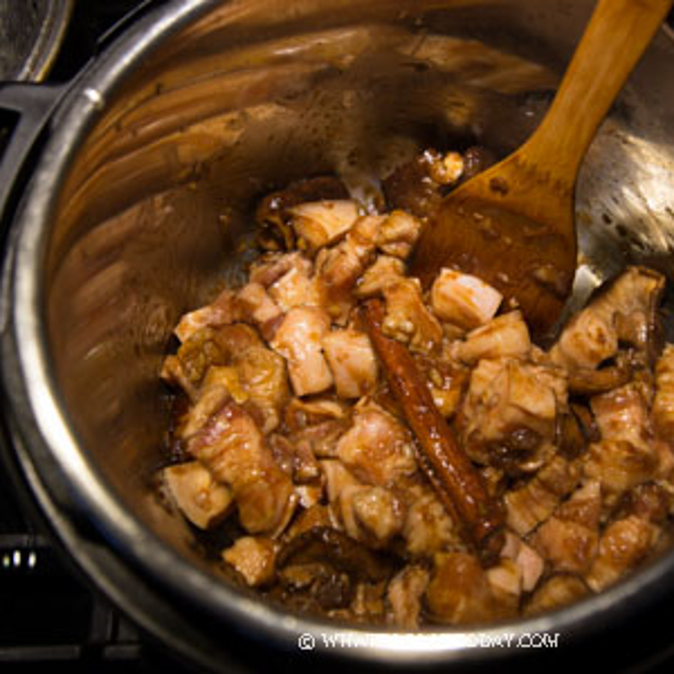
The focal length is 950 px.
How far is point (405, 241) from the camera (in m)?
0.389
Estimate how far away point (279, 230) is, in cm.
39.9
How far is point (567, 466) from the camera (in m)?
0.347
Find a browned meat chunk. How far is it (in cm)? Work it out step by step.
Position in the image: (246, 470)
Edge pixels: (214, 414), (281, 529)
Size in the image = sqrt((281 - 214)^2 + (529 - 414)^2) = 133 px
True size: about 4.6 cm
Distance from the camera = focal length * true size / size in the image = 950 * 4.6 / 133 = 32.9 cm
